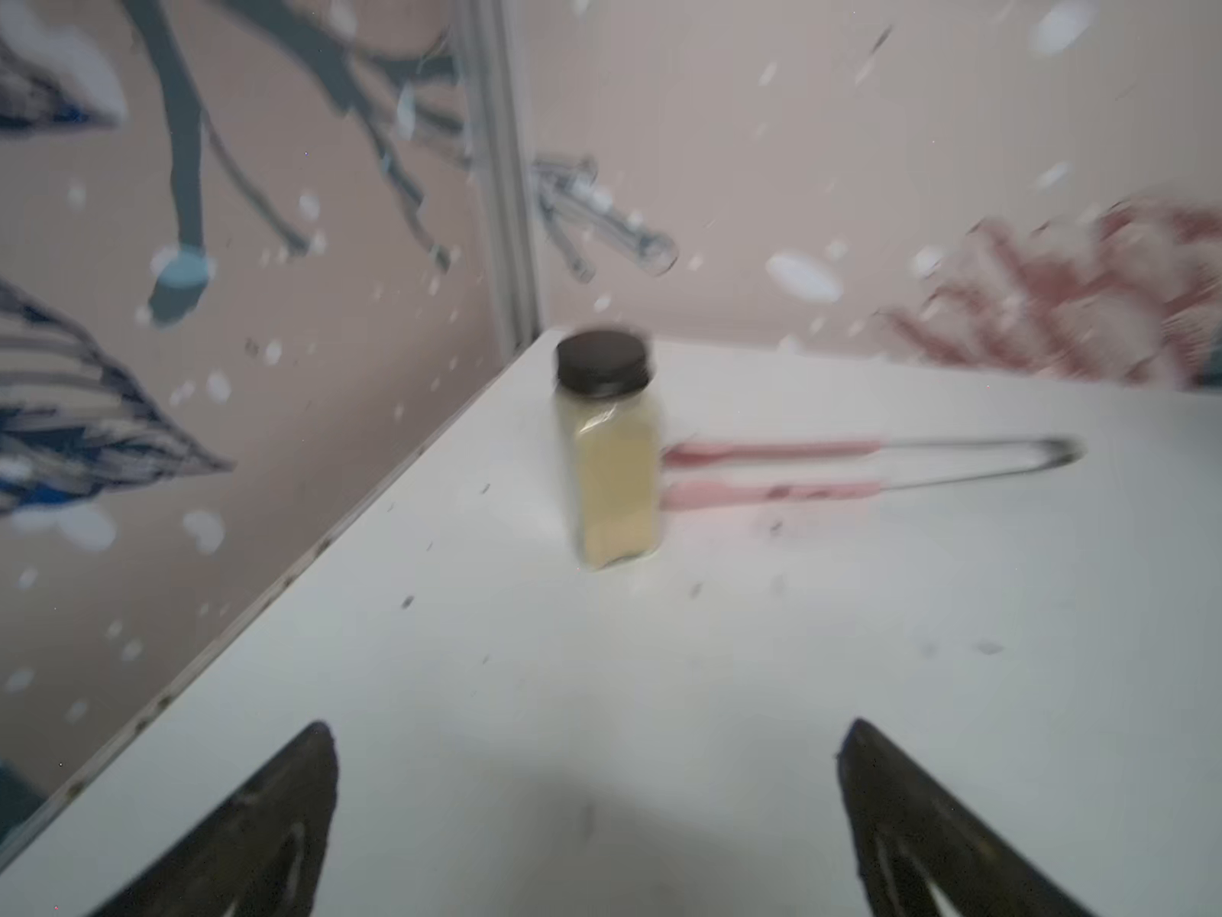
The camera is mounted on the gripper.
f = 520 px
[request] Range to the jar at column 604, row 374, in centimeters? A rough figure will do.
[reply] That's 22 cm.
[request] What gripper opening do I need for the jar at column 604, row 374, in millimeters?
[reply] Something like 42 mm.
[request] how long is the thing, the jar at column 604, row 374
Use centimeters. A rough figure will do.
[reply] close to 11 cm
